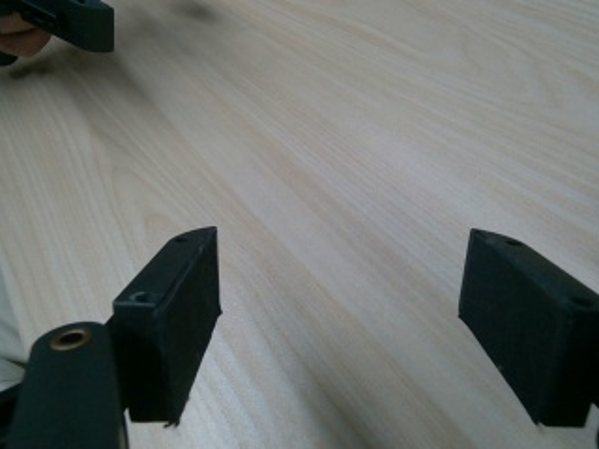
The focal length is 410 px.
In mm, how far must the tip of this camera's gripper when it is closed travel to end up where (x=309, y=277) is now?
42

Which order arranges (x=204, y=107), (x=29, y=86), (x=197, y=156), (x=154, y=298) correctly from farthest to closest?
(x=29, y=86)
(x=204, y=107)
(x=197, y=156)
(x=154, y=298)

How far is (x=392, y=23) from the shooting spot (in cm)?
22.9

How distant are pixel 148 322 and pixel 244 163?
13.5cm

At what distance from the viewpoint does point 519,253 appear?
0.270 ft

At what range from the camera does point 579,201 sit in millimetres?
146

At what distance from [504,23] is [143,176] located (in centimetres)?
20.1

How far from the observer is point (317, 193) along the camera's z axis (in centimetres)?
17.3

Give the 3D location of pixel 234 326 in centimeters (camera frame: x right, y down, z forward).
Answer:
(-2.3, 3.7, 14.7)

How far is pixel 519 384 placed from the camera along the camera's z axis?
7.7 centimetres

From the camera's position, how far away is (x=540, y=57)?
0.191m

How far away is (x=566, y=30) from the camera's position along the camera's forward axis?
0.647 feet

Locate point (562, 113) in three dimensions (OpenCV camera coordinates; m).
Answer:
(0.111, -0.047, 0.170)

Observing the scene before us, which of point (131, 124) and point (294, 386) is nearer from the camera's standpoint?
point (294, 386)

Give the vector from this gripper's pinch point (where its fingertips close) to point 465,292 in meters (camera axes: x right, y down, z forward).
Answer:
(0.031, 0.010, -0.014)

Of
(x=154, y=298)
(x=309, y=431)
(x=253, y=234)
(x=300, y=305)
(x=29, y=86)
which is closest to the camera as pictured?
(x=154, y=298)

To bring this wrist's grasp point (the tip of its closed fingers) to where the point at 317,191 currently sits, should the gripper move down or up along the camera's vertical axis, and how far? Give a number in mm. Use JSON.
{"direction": "up", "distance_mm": 20}

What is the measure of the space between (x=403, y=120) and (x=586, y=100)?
76mm

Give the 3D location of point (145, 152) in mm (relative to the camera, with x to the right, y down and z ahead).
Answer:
(-80, -37, 211)

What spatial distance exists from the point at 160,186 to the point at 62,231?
50 millimetres

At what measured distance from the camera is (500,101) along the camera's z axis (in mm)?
180

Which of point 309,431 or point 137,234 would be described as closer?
point 309,431

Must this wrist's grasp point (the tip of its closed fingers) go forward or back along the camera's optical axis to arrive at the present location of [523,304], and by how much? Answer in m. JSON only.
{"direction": "back", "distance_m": 0.037}

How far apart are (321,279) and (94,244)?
0.106m

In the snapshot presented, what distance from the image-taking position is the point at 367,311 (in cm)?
14.0

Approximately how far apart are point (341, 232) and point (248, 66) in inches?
5.12

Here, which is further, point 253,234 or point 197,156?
point 197,156
